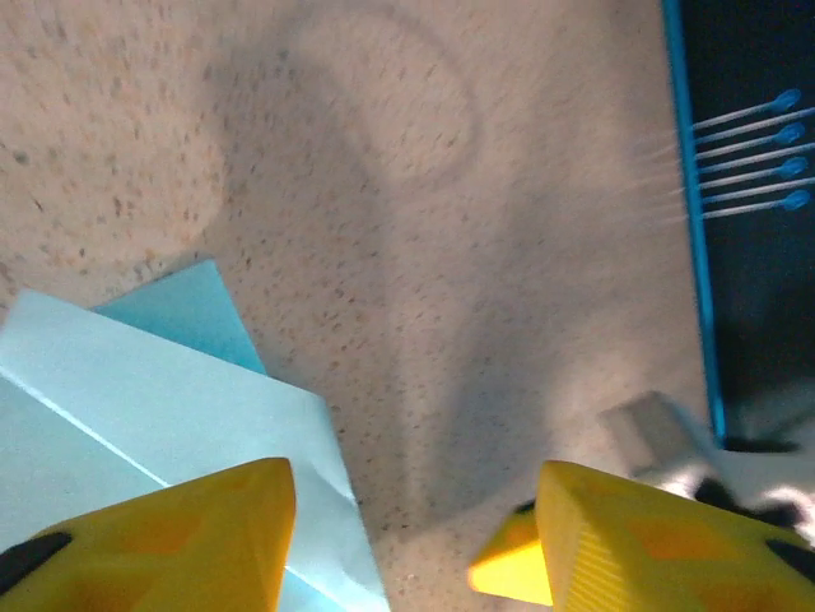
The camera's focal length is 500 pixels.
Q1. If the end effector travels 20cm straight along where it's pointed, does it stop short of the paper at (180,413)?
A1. Nope

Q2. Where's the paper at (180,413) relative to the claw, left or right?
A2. The answer is left.

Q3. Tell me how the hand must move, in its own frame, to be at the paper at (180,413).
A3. Go 8.3cm left, 4.1cm down and 6.9cm forward.

